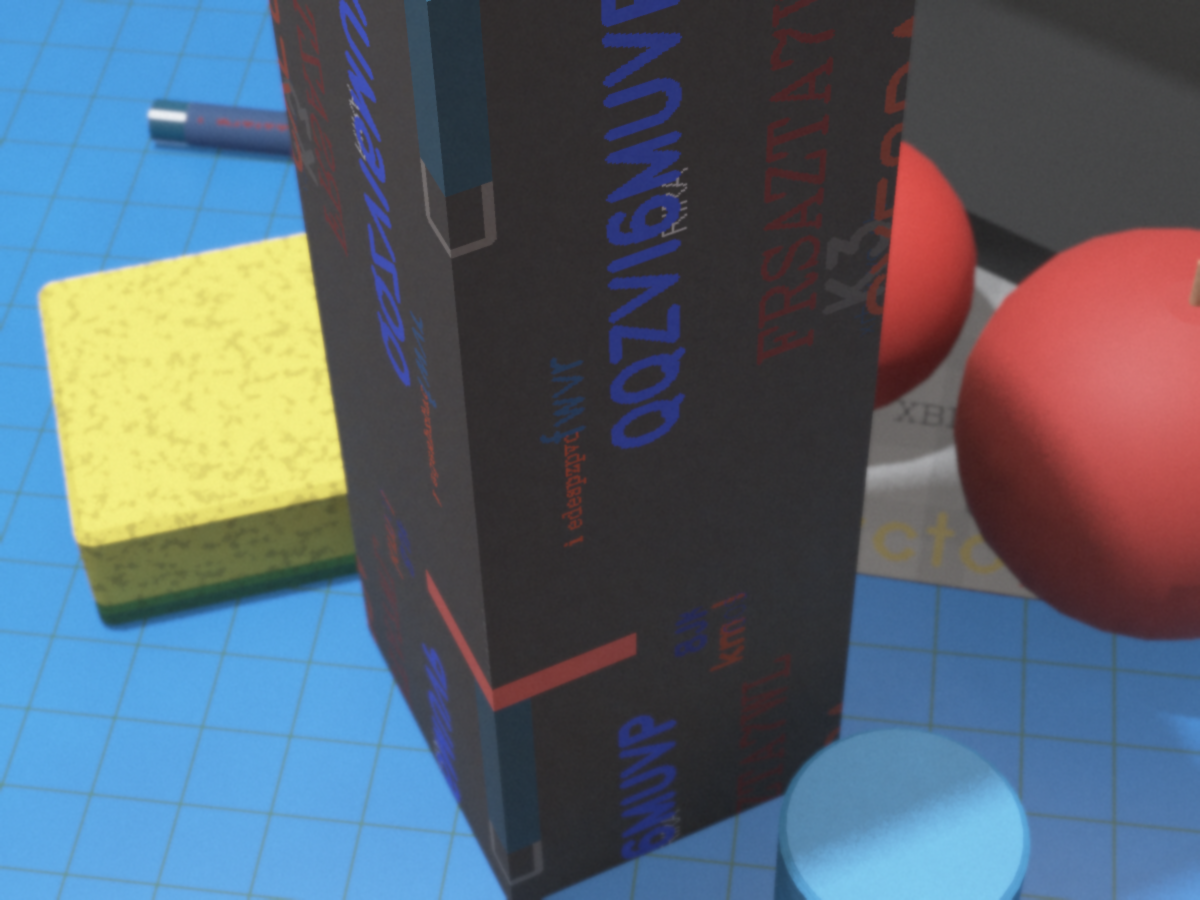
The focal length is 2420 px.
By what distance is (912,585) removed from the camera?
1.607 ft

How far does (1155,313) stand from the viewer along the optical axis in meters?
0.436

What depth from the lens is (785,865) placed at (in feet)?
1.303

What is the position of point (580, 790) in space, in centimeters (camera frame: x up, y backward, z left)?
(-5.9, -42.2, 0.3)

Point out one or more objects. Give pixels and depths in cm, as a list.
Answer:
- battery (219, 127): 56.8 cm

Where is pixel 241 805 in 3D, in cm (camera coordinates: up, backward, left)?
(-6.7, -46.0, 6.8)

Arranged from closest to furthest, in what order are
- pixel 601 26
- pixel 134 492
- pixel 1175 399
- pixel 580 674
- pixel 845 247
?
pixel 601 26 < pixel 845 247 < pixel 580 674 < pixel 1175 399 < pixel 134 492

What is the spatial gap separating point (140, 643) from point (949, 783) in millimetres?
171

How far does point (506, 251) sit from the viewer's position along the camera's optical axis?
0.316 metres

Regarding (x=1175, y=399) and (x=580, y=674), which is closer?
(x=580, y=674)

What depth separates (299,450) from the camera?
47.7 centimetres

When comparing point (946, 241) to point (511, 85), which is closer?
point (511, 85)

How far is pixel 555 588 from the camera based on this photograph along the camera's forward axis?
37.5cm

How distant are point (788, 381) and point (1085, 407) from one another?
91 millimetres

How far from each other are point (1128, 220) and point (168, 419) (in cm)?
21.3

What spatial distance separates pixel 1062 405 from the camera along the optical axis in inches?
17.15

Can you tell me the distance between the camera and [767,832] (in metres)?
0.454

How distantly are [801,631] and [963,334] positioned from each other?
13.6 centimetres
